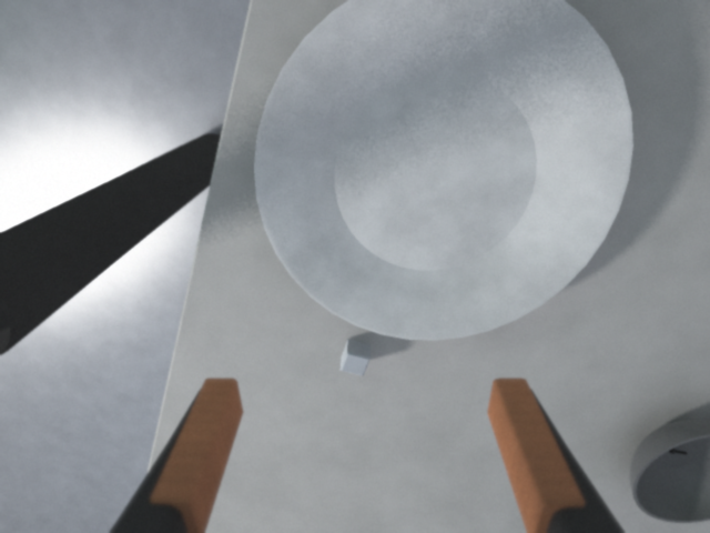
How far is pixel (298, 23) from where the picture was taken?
0.268 m
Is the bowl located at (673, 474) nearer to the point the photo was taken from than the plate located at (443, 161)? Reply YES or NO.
NO
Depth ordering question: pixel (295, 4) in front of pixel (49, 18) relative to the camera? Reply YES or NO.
YES
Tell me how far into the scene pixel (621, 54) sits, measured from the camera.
0.270 m
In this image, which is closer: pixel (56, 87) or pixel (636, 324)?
pixel (636, 324)
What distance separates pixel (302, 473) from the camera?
0.454 m
